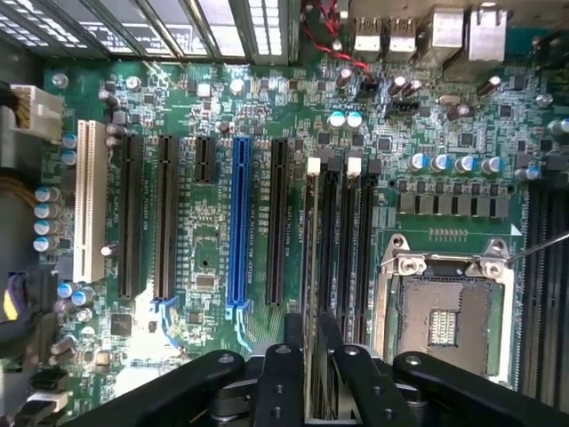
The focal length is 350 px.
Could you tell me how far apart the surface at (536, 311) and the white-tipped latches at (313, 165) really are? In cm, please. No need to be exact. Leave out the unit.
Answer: 15
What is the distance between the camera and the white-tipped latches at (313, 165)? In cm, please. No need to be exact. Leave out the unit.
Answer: 18
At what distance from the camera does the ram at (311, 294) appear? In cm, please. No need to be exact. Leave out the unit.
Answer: 19
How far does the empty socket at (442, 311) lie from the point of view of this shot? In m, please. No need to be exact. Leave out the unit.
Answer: 0.19
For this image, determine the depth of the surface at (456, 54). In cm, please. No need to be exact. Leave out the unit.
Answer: 17
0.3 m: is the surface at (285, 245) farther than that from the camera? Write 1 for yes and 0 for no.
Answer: 0
